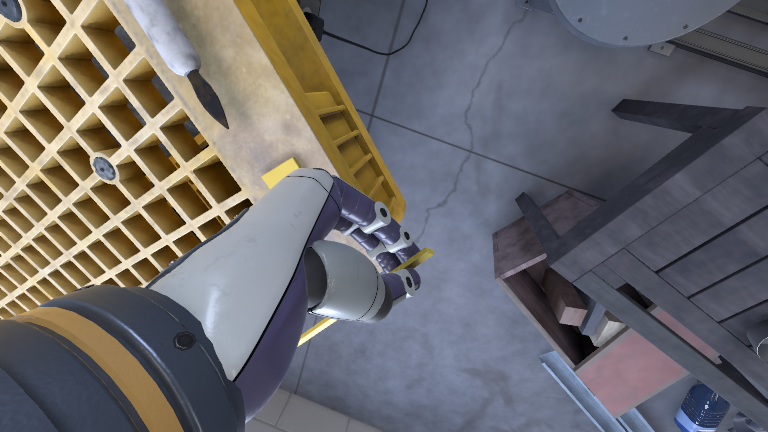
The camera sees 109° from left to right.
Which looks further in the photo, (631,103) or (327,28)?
(327,28)

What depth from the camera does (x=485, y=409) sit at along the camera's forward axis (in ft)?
5.429

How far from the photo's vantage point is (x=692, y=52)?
80.5 centimetres

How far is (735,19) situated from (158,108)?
4.458ft

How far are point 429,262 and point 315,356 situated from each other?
3.446ft

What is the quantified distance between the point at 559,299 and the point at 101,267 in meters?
1.257

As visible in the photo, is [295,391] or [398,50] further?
[295,391]

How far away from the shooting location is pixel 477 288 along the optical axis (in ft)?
4.275

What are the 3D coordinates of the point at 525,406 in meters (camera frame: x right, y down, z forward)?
(0.802, 1.080, 1.575)

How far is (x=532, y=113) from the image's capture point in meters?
0.955

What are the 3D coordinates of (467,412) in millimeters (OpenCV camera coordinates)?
(511, 1203, 1700)

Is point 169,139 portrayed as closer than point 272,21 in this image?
Yes

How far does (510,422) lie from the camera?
165.9 cm

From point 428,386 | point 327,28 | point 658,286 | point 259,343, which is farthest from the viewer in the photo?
point 428,386

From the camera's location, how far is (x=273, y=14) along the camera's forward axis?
1.086ft

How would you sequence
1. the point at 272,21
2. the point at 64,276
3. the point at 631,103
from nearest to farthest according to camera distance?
the point at 272,21 → the point at 64,276 → the point at 631,103

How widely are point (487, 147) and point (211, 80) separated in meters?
0.956

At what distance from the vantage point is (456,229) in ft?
3.927

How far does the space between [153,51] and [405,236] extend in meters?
0.287

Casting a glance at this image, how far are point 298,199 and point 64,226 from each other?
0.496 m

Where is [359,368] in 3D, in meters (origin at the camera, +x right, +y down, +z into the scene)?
(-0.153, 0.950, 1.731)

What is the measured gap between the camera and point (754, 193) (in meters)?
0.545

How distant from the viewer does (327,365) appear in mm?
1783
